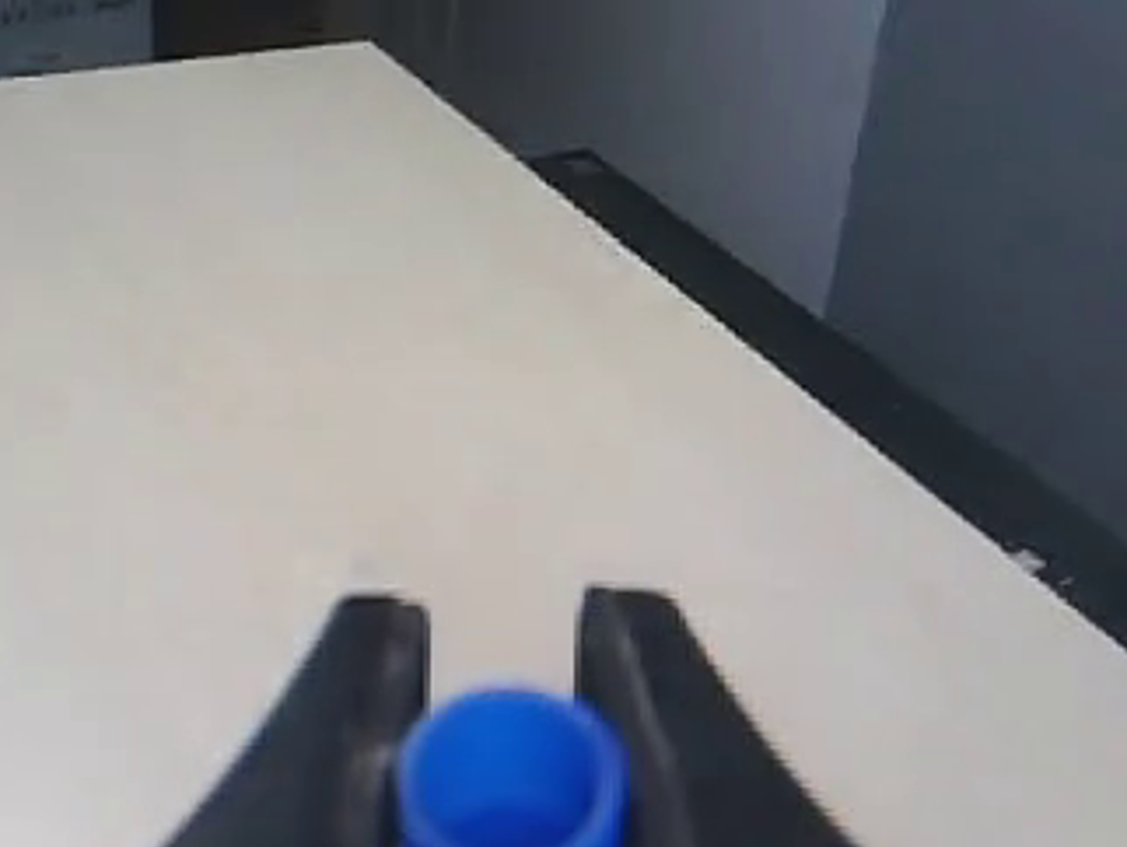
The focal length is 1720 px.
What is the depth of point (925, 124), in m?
1.035
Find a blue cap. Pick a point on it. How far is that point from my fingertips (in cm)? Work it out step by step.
Where the fingertips would meet: pixel (505, 716), depth ≈ 12.0 cm
Blue cap: pixel (512, 775), depth ≈ 9.4 cm
Ahead = object depth - fingertip depth = 9.4 - 12.0 = -2.6 cm
Right of the fingertips ≈ 0.1 cm
Down from the fingertips ≈ -0.4 cm
Straight-line distance = √(ahead² + right² + down²) = √((-2.6)² + 0.1² + (-0.4)²) = 2.6 cm
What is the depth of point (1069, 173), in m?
0.932
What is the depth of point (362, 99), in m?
0.869
